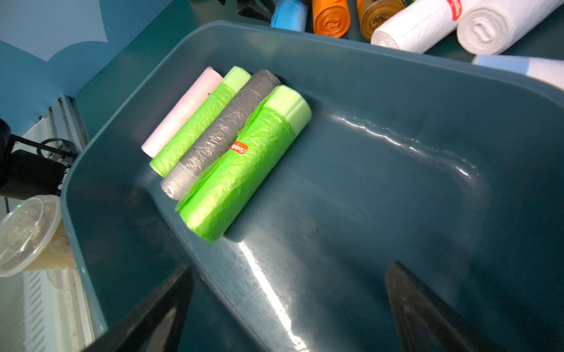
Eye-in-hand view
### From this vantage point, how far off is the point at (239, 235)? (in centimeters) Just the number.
19.6

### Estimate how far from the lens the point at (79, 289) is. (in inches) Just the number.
9.4

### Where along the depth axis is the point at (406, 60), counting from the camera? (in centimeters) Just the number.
13.1

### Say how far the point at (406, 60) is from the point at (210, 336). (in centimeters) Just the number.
23.7

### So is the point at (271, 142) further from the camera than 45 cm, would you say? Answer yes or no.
No.

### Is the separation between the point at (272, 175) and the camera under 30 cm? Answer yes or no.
Yes.

